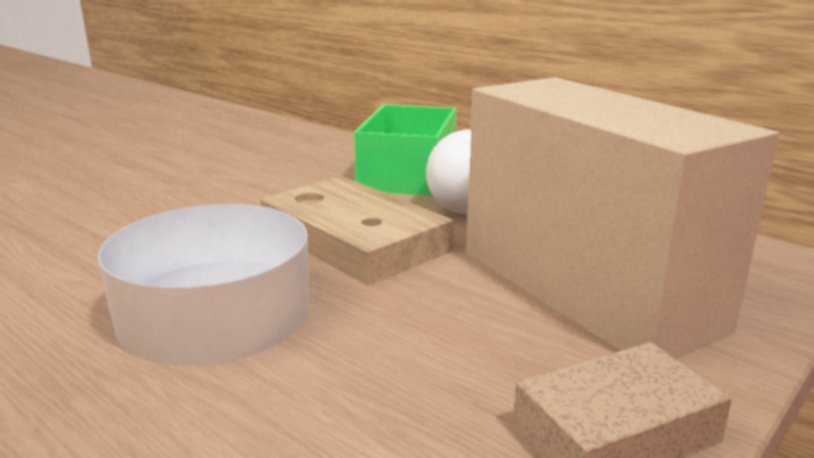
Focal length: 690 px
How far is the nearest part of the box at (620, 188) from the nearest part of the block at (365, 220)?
1.0 cm
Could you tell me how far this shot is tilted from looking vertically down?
67 deg
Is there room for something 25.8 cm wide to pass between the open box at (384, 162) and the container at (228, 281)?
no
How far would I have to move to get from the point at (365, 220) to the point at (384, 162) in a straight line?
11.9 cm
